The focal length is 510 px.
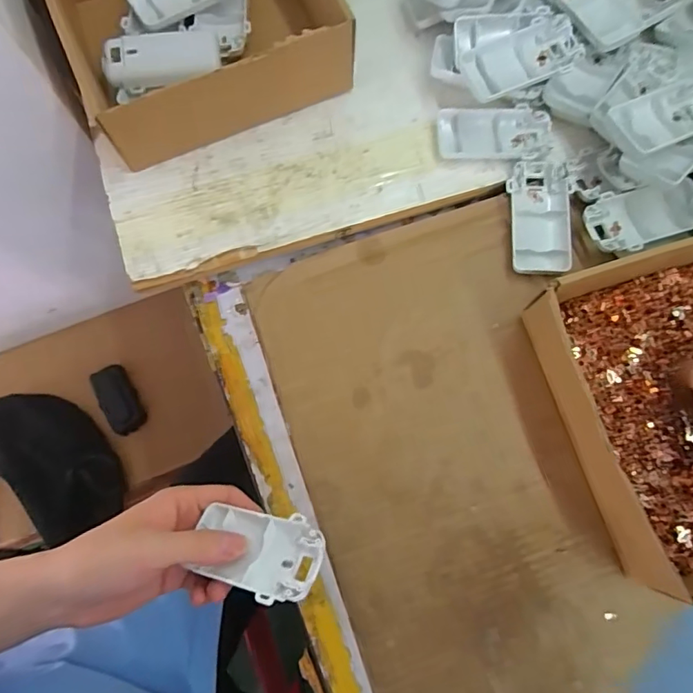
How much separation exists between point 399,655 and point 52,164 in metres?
0.519

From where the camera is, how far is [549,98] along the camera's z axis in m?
0.423

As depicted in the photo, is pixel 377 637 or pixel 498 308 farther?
pixel 498 308

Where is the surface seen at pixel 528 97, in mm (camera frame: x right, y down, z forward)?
(153, -209, 424)

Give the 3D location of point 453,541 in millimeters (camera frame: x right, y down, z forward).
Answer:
(77, 140, 363)

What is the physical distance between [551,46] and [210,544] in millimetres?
459

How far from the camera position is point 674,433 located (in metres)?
0.363

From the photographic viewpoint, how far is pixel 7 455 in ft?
2.372

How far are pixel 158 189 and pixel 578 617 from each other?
1.475 feet

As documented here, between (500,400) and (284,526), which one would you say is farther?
(500,400)

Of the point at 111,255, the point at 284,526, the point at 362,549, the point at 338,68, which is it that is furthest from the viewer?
the point at 111,255

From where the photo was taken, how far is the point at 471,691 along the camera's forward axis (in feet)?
1.111

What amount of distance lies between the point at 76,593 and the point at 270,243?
271mm

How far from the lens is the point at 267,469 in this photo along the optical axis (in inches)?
15.09

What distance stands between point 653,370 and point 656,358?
0.010m

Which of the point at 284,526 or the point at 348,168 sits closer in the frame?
the point at 284,526

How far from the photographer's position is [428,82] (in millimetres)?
436

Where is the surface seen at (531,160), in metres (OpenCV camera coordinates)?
(0.152, -0.153, 0.416)

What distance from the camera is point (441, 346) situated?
40.0 centimetres

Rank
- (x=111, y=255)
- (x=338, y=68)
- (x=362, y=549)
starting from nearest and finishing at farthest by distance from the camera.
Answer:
(x=362, y=549) → (x=338, y=68) → (x=111, y=255)

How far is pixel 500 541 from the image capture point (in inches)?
14.40

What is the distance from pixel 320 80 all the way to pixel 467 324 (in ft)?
0.750

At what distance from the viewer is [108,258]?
66.1cm
